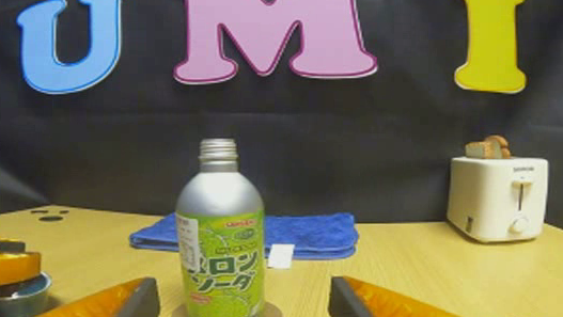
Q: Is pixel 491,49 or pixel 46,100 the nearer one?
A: pixel 491,49
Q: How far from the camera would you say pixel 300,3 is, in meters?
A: 0.549 m
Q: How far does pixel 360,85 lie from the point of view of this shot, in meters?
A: 0.574 m
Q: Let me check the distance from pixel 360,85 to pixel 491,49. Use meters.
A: 0.281 m
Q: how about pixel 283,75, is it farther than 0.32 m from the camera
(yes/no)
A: yes
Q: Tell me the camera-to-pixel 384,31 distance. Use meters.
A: 0.547 m
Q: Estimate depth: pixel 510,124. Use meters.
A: 0.544 m
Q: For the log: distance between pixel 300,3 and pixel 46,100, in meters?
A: 0.585 m
